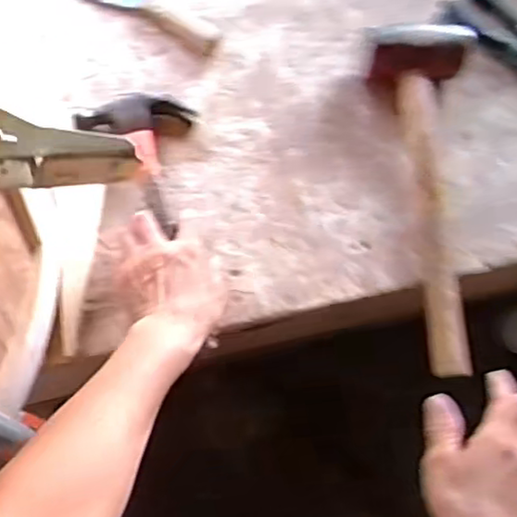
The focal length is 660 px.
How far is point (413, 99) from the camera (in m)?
0.623
